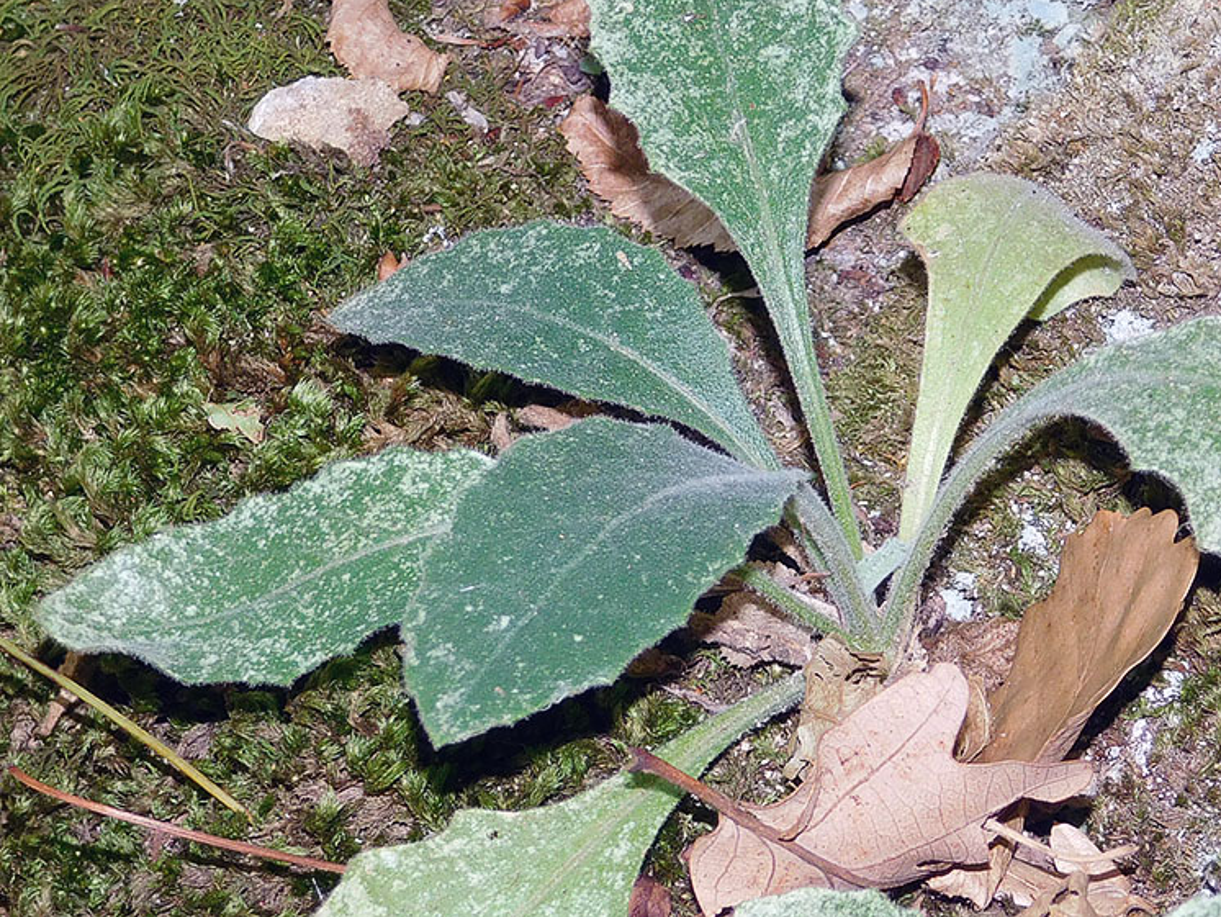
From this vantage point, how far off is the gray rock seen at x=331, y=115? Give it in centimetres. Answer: Approximately 38.4 centimetres.
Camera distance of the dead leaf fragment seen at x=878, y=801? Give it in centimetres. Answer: Estimated at 31.4 centimetres.
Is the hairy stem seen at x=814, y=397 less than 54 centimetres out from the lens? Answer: yes
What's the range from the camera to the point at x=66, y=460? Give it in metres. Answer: About 0.358 metres.
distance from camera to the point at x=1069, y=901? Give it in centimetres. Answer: The camera is 30.9 centimetres from the point at x=1069, y=901.
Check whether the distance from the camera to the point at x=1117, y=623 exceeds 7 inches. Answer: yes
